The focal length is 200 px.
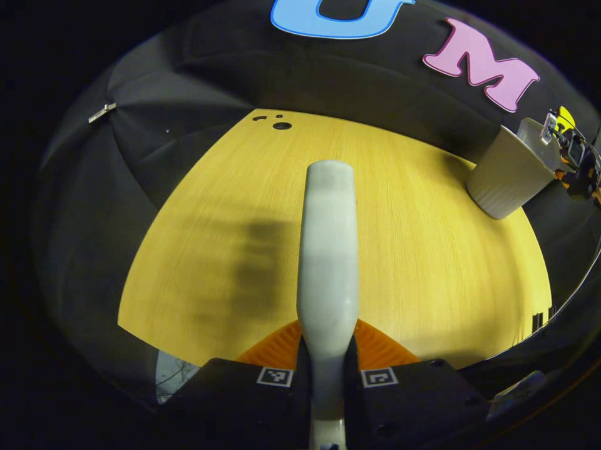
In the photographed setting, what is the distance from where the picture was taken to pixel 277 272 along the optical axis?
270mm

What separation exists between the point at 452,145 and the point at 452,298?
0.584m

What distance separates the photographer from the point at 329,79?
0.383 metres

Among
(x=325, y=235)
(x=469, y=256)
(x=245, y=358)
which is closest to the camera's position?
(x=245, y=358)

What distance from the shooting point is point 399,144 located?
0.516 m

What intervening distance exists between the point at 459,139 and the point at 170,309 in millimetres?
876

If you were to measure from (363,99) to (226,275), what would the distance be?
1.888 feet

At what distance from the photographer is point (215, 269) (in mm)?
264

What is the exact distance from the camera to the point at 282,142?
1.500 feet

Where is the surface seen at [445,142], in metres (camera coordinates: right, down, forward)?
(0.478, -0.329, 0.494)

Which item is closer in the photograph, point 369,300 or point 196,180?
point 369,300

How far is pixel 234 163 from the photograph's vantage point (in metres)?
0.401

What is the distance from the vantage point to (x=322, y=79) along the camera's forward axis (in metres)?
0.388

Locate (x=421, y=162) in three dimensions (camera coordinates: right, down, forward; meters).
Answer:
(0.343, -0.212, 0.476)

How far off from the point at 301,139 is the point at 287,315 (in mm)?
448

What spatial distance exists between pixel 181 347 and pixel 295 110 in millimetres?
713

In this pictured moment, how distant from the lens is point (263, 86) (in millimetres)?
442

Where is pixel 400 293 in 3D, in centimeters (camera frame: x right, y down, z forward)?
(14.9, 11.8, 25.8)

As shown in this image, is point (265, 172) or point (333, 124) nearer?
point (265, 172)

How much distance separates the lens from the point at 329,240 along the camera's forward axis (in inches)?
4.68

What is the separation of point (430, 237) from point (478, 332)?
0.790 ft

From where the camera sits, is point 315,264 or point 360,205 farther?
point 360,205

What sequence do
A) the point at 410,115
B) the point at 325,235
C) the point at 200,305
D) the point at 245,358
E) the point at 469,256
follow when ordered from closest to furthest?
the point at 245,358
the point at 325,235
the point at 200,305
the point at 469,256
the point at 410,115
